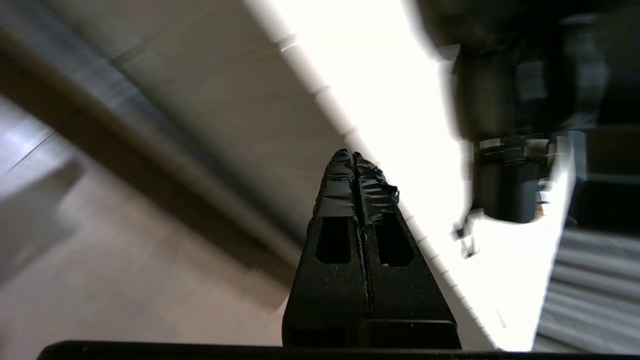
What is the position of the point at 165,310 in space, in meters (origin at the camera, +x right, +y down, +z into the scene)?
(-0.239, 0.199, 0.491)

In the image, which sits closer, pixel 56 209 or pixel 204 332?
pixel 56 209

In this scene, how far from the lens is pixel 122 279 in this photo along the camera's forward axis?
0.448 m

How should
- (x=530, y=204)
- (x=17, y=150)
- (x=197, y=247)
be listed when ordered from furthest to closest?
1. (x=197, y=247)
2. (x=17, y=150)
3. (x=530, y=204)

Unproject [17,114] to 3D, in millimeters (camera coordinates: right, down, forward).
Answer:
(-347, -77, 364)

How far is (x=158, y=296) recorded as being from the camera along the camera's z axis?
0.483 m

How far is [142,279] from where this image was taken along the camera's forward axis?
466 mm

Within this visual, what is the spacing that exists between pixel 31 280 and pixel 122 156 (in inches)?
7.06

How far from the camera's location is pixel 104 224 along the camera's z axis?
429mm

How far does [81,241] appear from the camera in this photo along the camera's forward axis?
0.413m

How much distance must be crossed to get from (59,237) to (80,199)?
0.168ft

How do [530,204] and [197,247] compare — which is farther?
[197,247]

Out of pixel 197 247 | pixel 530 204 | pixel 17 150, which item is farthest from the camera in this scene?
pixel 197 247

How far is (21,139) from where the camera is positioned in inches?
14.50

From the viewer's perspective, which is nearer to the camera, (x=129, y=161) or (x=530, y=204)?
(x=530, y=204)

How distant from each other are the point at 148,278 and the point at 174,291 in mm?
48

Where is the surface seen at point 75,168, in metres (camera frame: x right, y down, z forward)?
(-0.311, -0.017, 0.403)

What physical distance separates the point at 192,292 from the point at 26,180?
27.0 centimetres

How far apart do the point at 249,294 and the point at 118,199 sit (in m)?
0.282

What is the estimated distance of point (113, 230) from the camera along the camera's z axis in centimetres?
43.6

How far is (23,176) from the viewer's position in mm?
371

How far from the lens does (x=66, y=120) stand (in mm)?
394

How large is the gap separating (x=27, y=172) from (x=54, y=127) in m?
0.060
